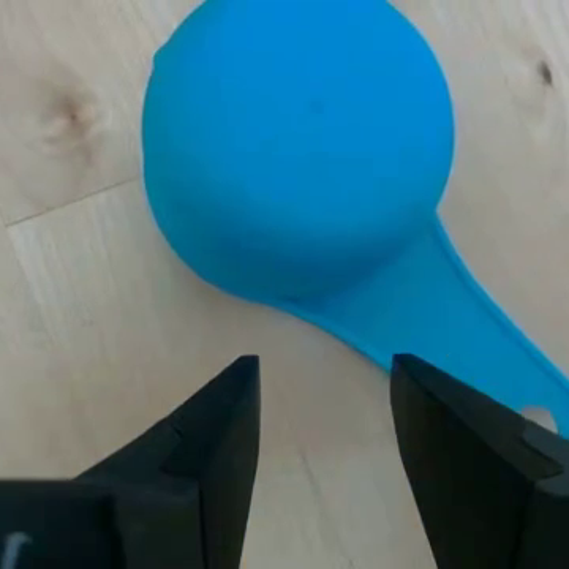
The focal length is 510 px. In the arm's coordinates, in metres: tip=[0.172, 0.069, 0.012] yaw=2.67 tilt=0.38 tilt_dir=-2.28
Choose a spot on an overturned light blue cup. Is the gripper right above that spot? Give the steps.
Overturned light blue cup: pixel (304, 144)
Spot straight below the gripper: (308, 361)
Offset right in the picture ≈ -0.007 m
Offset up in the picture ≈ 0.043 m
Picture right, in the arm's axes = (cos(yaw), sin(yaw)) = (cos(2.67), sin(2.67)) = (-0.891, 0.454)
Picture up, in the arm's axes = (-sin(yaw), cos(yaw)) = (-0.454, -0.891)
Move = offset right · picture right + offset up · picture up = -0.007 · (-0.891, 0.454) + 0.043 · (-0.454, -0.891) = (-0.013, -0.041) m
Goal = tip + move = (0.172, 0.069) + (-0.013, -0.041) = (0.159, 0.028) m
Distance to move = √((-0.013)² + (-0.041)²) = 0.043 m
Lined up (within 0.02 m)? 0.043 ≥ 0.02, so no
